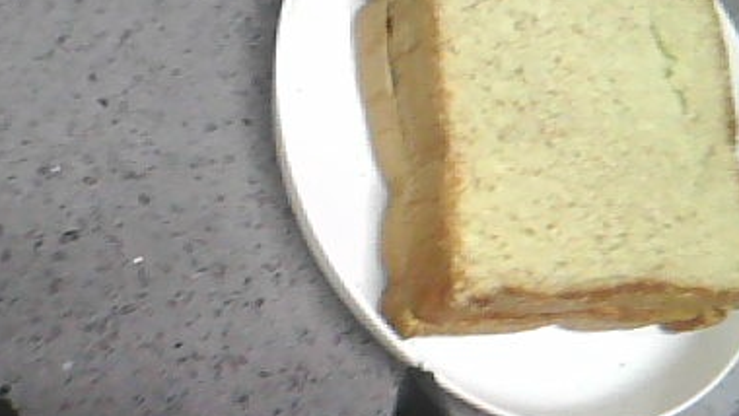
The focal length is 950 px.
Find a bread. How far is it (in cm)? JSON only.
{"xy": [547, 78], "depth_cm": 26.1}
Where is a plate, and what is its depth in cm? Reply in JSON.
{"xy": [561, 380], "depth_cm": 28.5}
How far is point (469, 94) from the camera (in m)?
0.250
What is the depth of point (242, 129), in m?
0.269
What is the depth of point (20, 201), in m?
0.239
